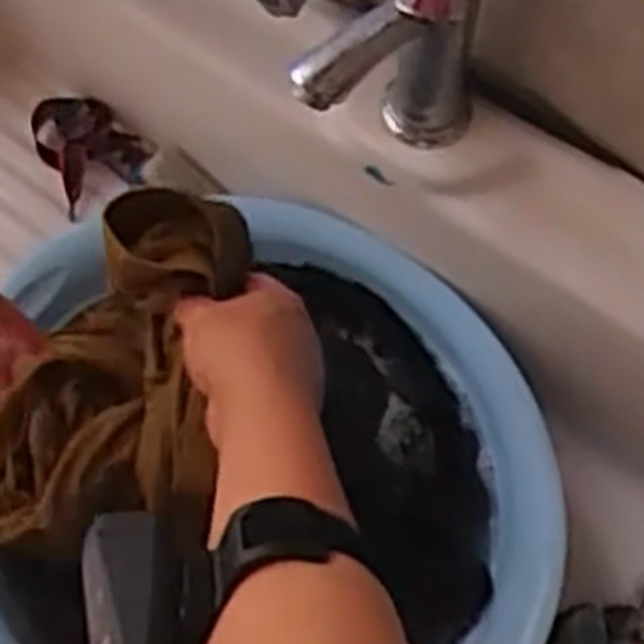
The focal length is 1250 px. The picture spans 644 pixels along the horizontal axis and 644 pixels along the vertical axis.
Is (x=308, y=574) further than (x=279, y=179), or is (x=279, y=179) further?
(x=279, y=179)

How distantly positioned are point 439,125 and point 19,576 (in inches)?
14.86

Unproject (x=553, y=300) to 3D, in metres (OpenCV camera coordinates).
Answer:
(0.143, -0.014, 0.771)

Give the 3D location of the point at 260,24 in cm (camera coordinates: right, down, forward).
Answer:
(-4.0, -19.3, 79.8)

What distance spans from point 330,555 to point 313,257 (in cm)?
41.5

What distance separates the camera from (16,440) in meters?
0.770

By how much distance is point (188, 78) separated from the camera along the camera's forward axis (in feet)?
2.758

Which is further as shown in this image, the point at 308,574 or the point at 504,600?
the point at 504,600

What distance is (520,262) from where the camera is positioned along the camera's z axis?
2.499ft

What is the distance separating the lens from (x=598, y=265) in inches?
29.44

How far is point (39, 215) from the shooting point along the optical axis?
894 millimetres

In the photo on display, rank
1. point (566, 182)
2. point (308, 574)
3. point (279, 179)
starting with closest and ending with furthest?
point (308, 574) → point (566, 182) → point (279, 179)

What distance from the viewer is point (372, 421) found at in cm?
82.4

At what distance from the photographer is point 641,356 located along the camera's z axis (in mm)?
758

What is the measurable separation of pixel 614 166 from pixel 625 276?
2.69 inches

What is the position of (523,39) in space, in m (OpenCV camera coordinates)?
(0.118, -0.165, 0.715)

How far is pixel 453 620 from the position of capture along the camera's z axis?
0.770 meters

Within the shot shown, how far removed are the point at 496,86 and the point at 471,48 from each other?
3.0cm

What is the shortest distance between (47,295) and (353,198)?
0.212 m

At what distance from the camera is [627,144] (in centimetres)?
74.3

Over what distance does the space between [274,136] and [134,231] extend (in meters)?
0.168

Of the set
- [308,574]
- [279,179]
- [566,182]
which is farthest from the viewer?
[279,179]
